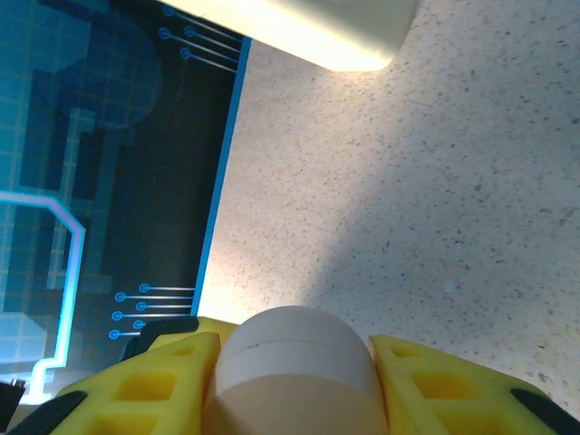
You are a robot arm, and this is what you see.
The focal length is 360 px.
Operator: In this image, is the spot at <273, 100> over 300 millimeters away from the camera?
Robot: yes
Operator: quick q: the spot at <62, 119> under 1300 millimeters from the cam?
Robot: yes
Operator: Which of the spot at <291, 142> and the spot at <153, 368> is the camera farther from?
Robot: spot at <291, 142>
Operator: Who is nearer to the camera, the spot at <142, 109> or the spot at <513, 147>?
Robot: spot at <513, 147>
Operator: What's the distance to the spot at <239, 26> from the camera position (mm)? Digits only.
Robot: 314
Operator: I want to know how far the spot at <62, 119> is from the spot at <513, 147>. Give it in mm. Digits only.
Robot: 596
